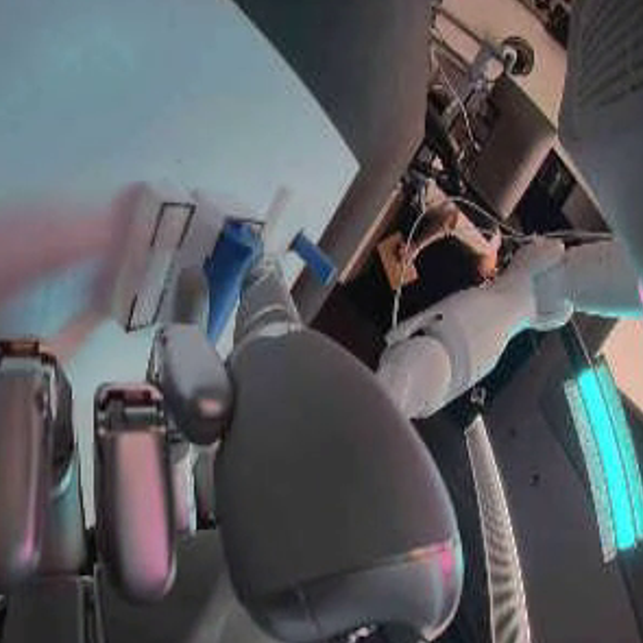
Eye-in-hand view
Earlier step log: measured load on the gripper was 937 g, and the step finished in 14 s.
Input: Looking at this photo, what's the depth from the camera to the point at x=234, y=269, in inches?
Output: roughly 5.3 inches
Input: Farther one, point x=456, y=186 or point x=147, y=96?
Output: point x=456, y=186
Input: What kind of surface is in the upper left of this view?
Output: It is a smooth, pale tabletop with a light bluish tint.
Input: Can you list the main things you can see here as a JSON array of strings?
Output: ["grey robot fingers", "pale tabletop", "blue objects", "white object with a dark rectangular outline", "white cable", "glowing cyan light strip"]
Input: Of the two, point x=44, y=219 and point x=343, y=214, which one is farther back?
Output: point x=343, y=214
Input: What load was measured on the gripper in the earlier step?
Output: 937 g
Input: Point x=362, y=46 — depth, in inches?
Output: roughly 7.1 inches
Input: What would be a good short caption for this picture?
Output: Robot hand reaching over a pale table
